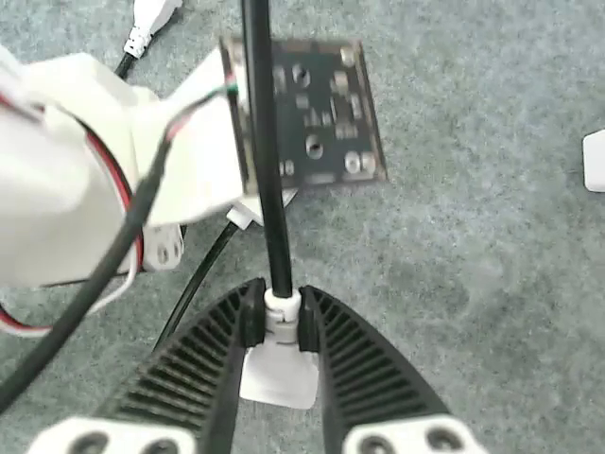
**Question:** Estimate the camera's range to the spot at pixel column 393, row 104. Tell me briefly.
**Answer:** Somewhere near 250 mm.

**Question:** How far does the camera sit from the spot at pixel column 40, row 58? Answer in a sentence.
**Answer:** That's 257 mm.

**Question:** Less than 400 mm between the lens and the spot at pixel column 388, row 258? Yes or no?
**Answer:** yes

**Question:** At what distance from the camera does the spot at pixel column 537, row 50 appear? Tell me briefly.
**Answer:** About 252 mm.

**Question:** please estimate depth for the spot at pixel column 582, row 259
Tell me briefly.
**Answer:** Roughly 225 mm from the viewpoint.

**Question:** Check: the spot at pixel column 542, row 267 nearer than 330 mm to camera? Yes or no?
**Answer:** yes

